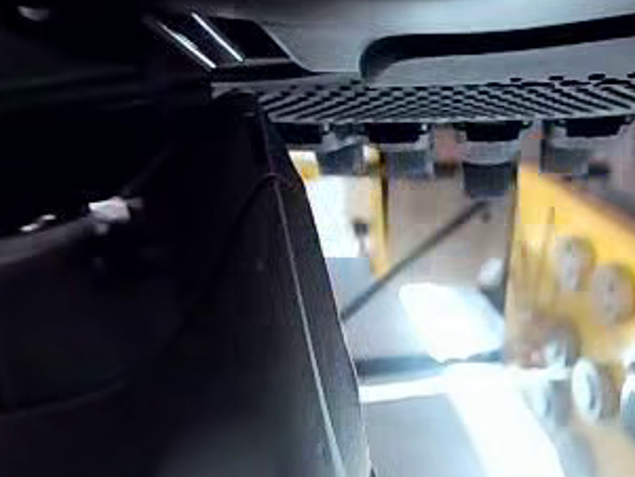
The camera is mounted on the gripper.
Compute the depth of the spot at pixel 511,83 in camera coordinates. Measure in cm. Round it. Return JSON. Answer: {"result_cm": 8}
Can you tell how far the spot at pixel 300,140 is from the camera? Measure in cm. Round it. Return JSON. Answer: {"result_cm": 13}
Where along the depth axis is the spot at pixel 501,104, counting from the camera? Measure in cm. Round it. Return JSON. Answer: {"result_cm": 9}
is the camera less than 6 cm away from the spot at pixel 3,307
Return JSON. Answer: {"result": true}
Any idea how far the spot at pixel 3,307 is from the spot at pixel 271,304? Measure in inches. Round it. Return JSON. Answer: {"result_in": 1}
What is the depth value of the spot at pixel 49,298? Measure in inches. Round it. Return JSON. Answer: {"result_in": 2}
